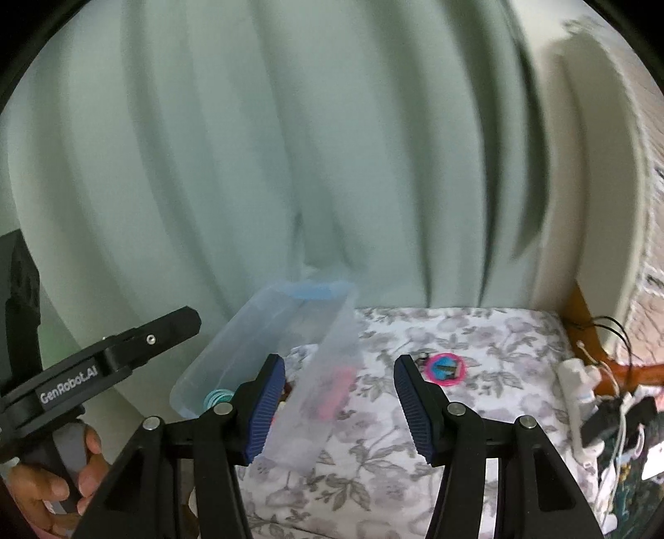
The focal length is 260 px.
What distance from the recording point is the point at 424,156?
342 mm

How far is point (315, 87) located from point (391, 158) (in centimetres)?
17.6

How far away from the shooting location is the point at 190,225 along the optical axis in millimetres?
434

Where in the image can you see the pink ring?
(446,369)

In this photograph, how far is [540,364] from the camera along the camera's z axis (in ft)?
1.09

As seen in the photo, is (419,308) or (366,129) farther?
(419,308)

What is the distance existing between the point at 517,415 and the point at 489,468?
9.8 cm

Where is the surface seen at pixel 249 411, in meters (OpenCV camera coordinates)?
(-0.030, 0.041, 0.077)

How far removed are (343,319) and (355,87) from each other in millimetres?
362

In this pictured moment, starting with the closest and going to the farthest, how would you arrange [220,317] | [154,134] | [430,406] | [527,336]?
[430,406] → [154,134] → [527,336] → [220,317]

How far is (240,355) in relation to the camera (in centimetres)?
42.2

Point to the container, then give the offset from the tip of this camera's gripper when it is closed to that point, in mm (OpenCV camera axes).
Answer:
(249, 328), offset (-162, 30, 320)

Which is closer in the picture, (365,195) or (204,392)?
(204,392)

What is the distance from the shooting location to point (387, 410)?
37.4cm

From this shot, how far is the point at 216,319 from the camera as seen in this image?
0.49 m

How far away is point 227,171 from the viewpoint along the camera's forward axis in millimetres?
403

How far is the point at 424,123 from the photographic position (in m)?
0.30

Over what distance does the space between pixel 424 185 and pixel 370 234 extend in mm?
134

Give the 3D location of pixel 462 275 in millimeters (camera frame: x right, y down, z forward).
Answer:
(239, -32, 442)
